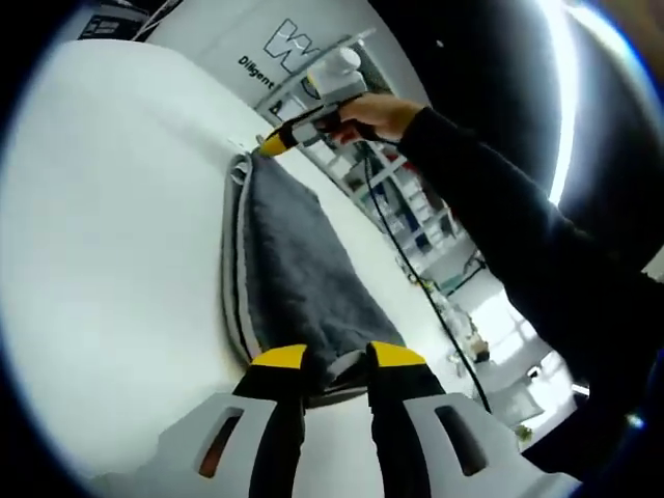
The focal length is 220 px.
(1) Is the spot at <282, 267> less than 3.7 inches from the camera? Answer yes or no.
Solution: no
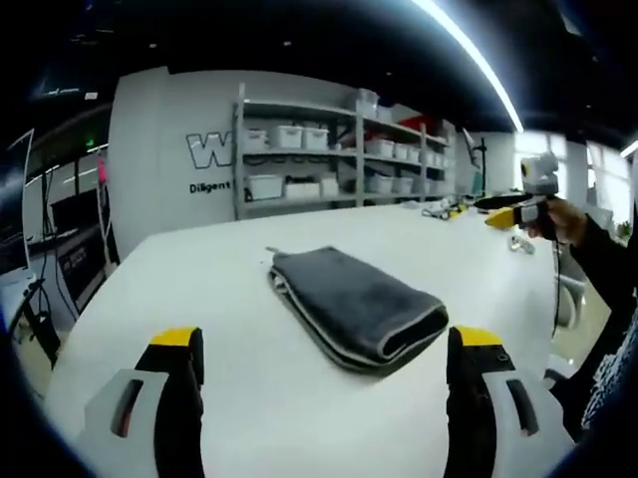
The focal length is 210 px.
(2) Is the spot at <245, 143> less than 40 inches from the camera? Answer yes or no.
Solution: no
